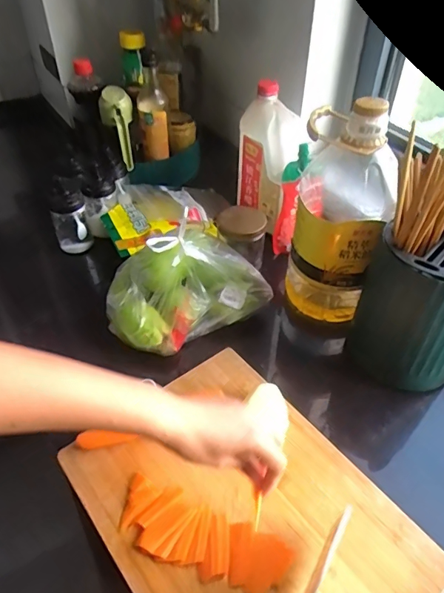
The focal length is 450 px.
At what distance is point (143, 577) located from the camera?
0.45 m

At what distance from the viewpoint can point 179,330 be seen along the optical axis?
642mm

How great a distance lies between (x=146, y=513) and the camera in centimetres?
48.6

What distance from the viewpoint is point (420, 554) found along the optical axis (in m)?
0.47

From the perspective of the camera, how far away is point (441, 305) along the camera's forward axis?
20.46 inches

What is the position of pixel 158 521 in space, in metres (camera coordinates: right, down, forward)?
(-0.067, 0.237, 0.478)

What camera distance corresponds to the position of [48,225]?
0.87 m

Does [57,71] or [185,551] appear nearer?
[185,551]

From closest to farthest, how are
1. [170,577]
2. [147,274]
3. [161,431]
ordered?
1. [161,431]
2. [170,577]
3. [147,274]

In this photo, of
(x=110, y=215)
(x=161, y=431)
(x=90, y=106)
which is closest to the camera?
(x=161, y=431)

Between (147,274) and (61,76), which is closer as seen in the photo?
(147,274)

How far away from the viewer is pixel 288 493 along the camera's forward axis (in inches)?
20.41

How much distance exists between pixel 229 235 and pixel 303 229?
0.15 meters

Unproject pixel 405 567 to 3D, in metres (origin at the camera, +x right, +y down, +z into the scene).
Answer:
(0.188, 0.277, 0.462)

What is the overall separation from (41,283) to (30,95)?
694 mm

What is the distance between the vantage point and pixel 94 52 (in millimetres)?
1064

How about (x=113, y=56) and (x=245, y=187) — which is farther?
(x=113, y=56)

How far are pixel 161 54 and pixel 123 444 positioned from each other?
84.1 cm

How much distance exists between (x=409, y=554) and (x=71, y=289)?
2.644 feet

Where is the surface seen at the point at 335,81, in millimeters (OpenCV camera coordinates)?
(215, -407, 854)

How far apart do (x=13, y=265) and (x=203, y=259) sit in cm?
45.7

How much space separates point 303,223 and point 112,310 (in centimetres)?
31.3

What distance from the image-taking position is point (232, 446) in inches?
15.84
